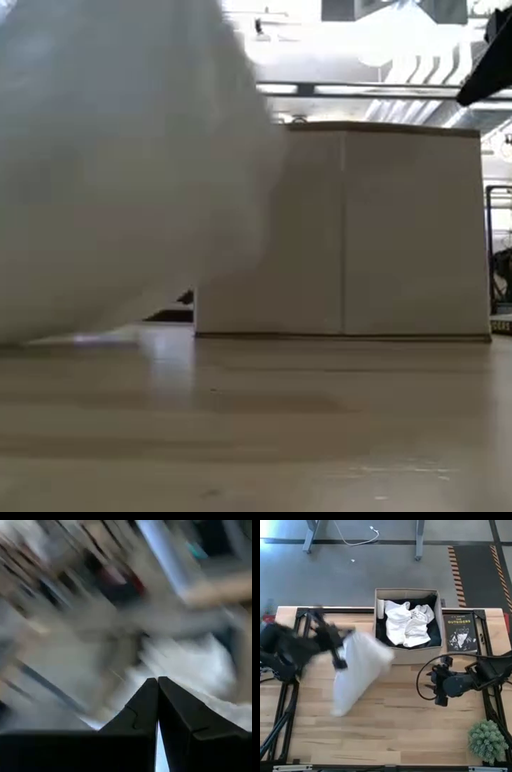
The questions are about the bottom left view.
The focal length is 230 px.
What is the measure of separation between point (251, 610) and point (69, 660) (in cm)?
213.5

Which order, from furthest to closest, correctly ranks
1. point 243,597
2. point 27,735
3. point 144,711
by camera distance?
point 243,597 > point 144,711 > point 27,735

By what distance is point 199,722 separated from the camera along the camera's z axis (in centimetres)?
6.2

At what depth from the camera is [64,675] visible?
7.944 feet

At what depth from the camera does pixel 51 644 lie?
3107 mm

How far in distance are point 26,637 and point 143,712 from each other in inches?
65.83

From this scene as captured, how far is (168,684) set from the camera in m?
0.094

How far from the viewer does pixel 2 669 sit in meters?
1.506

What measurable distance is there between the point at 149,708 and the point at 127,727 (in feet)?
0.043

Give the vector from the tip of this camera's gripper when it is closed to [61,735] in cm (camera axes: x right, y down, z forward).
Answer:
(-2.6, -0.6, -7.3)

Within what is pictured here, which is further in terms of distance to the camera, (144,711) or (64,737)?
(144,711)

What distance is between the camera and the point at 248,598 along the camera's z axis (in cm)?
68.3

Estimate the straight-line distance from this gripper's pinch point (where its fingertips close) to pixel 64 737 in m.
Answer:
0.078

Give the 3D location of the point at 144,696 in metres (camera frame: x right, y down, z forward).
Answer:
(0.007, 0.018, 0.081)

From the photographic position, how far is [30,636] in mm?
1603

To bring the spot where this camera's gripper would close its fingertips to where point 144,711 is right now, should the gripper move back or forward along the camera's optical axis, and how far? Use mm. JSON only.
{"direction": "back", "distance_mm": 39}

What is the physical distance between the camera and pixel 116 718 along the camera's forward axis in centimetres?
6.5

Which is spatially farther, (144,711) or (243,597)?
(243,597)

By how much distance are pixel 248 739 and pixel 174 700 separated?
44 millimetres

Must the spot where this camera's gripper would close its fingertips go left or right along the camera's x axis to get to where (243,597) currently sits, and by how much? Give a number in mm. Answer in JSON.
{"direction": "right", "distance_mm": 354}

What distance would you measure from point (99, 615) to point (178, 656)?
241.1cm

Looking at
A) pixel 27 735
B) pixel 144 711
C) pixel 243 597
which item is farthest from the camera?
pixel 243 597

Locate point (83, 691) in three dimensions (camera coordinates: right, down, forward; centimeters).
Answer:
(-38.3, 40.5, 204.9)

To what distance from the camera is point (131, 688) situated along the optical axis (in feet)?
1.634

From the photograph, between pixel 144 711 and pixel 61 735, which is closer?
pixel 61 735

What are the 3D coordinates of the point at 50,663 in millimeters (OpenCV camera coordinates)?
(-909, 209, 2793)

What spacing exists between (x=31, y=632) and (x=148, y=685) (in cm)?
166.7
